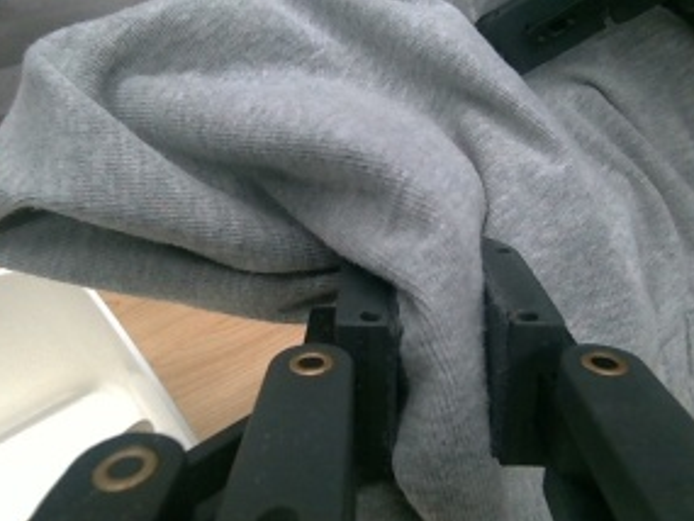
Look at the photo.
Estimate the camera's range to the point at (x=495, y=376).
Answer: approx. 0.082 metres
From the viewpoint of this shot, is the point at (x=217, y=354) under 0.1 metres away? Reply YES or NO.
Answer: NO
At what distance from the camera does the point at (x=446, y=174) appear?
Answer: approx. 0.094 metres
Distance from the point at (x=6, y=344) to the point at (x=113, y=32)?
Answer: approx. 0.200 metres
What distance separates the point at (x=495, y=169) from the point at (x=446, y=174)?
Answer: approx. 0.023 metres
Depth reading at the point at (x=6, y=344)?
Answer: approx. 0.241 metres
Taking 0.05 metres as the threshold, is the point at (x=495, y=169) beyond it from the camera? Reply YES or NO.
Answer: YES
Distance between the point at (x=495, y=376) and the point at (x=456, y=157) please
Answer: approx. 0.044 metres
